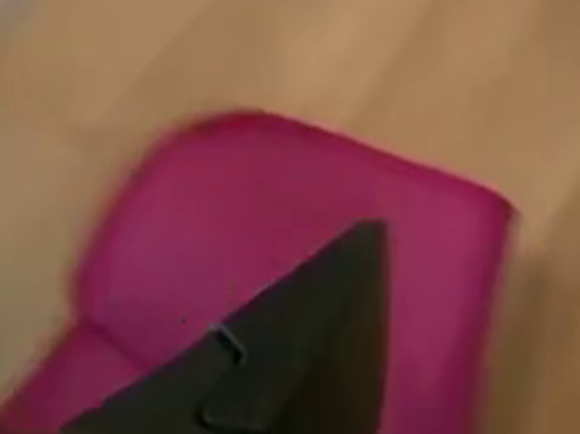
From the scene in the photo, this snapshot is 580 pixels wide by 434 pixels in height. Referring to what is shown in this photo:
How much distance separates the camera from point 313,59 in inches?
10.91

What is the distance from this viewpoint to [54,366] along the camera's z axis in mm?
252

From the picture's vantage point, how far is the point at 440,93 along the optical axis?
10.60 inches

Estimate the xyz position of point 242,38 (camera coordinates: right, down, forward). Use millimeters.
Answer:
(-15, -58, 282)

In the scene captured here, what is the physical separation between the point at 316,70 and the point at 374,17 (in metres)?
0.03

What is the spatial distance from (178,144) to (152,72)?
0.148 ft

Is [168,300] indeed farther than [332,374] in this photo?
Yes

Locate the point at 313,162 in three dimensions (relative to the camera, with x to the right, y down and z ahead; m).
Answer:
(0.008, -0.016, 0.251)

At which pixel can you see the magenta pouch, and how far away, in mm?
(282, 242), 240 mm

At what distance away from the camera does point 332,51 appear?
0.28m

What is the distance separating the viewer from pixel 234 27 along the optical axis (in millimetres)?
283

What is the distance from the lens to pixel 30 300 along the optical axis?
0.879ft

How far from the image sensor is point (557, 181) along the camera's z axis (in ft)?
0.84

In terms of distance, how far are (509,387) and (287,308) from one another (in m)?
0.18

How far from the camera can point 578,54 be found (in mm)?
267

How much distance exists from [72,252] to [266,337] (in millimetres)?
202

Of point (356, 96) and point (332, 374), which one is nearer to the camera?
point (332, 374)

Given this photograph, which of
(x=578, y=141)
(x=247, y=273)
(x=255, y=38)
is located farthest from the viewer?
(x=255, y=38)
